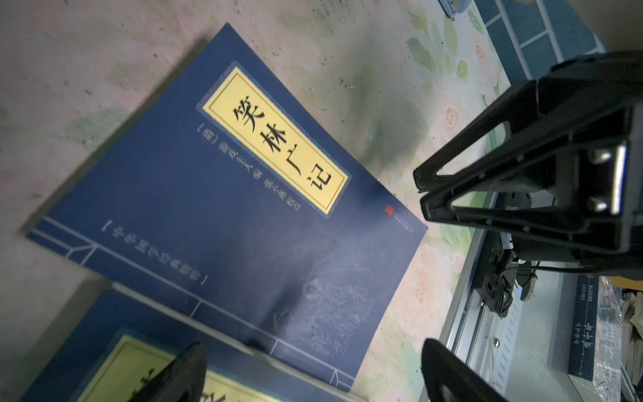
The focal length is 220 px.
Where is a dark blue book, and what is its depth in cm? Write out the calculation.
Location: (226, 211)
Endpoints: (128, 130), (364, 355)
Span in the image = √((364 - 128)² + (355 - 130)²) = 326 px
Actual span ≈ 18.5 cm
Depth = focal length × actual span / span in the image = 220 × 18.5 / 326 = 12.5 cm
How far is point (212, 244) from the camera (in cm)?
11.8
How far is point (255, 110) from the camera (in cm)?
13.6
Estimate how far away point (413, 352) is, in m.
0.203
